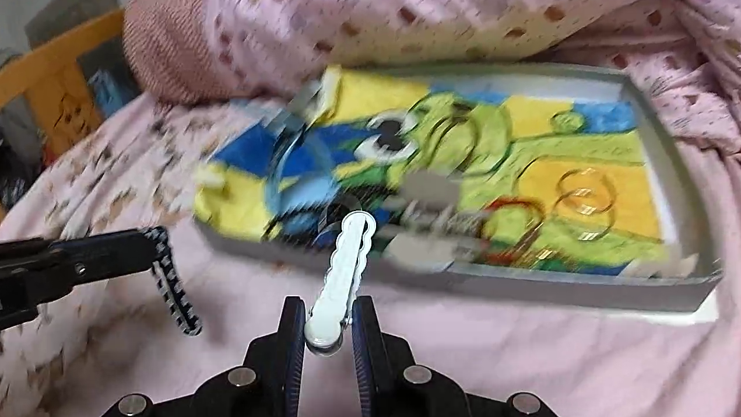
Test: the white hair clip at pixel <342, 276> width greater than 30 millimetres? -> No
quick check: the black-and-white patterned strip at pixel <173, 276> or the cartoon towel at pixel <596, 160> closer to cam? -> The black-and-white patterned strip
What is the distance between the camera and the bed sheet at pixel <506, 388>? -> 136 millimetres
